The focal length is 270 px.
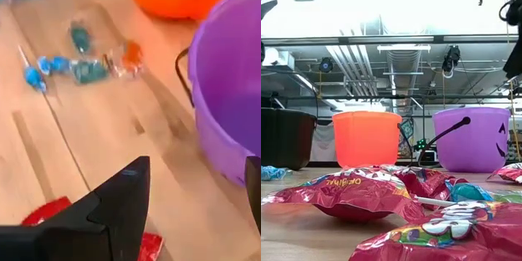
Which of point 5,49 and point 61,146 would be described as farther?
point 5,49

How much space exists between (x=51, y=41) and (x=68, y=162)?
184 millimetres

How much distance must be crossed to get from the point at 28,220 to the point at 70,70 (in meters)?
0.187

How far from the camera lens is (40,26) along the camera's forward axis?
0.421m

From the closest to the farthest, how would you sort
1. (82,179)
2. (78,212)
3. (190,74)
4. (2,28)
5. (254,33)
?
1. (78,212)
2. (190,74)
3. (254,33)
4. (82,179)
5. (2,28)

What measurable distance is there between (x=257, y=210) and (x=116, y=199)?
5.2 cm

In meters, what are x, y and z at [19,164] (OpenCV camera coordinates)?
(-0.124, 0.038, 0.338)

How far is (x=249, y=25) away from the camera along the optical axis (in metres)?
0.245

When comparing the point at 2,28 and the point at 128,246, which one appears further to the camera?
the point at 2,28

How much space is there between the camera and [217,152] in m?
0.209

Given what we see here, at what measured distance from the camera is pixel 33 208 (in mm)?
314

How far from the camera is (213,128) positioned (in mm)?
174

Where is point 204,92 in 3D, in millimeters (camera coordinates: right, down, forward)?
(75, -38, 266)

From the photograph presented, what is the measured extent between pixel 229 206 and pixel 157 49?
0.225m

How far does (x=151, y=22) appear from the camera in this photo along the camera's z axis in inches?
15.43

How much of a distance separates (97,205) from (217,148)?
15.1 centimetres

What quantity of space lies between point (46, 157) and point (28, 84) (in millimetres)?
109

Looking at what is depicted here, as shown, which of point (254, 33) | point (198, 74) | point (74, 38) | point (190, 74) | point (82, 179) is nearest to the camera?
point (190, 74)

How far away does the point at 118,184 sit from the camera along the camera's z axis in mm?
80

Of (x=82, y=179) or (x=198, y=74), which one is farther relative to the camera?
(x=82, y=179)

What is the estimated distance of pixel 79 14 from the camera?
1.379 ft

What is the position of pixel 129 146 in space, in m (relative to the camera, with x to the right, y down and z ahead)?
(0.000, 0.019, 0.323)

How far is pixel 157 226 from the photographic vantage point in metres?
0.282
